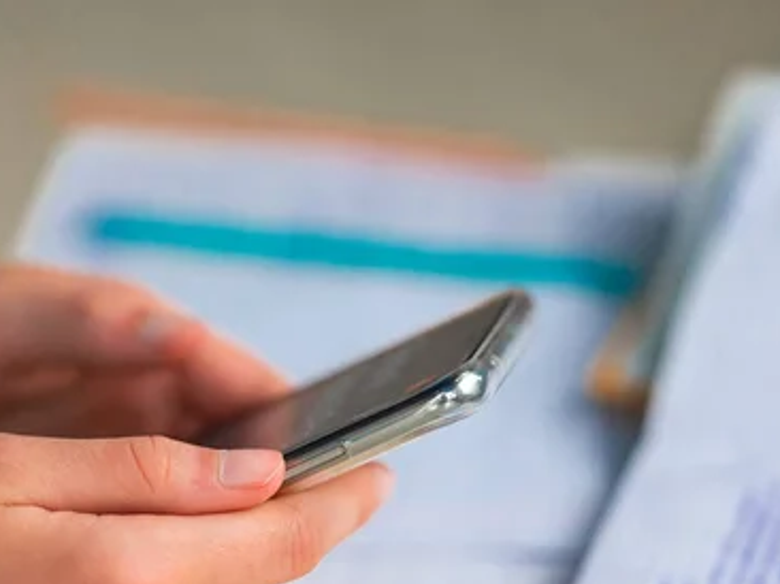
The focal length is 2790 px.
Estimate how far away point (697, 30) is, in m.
1.12
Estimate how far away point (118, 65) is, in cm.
112.3
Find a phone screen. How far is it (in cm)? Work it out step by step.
Pixel: (361, 388)
Edges: (201, 444), (506, 303)
Size in the image = sqrt((506 - 201)^2 + (444 - 303)^2) = 336 px
True size ≈ 9.2 cm
Depth = focal length * true size / size in the image = 2790 * 9.2 / 336 = 76.4 cm
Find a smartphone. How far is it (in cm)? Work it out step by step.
Pixel: (384, 397)
Edges: (201, 444), (529, 320)
Size in the image = sqrt((529 - 201)^2 + (444 - 320)^2) = 351 px
True size ≈ 9.3 cm
Depth = focal length * true size / size in the image = 2790 * 9.3 / 351 = 73.9 cm
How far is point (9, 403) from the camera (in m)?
0.87
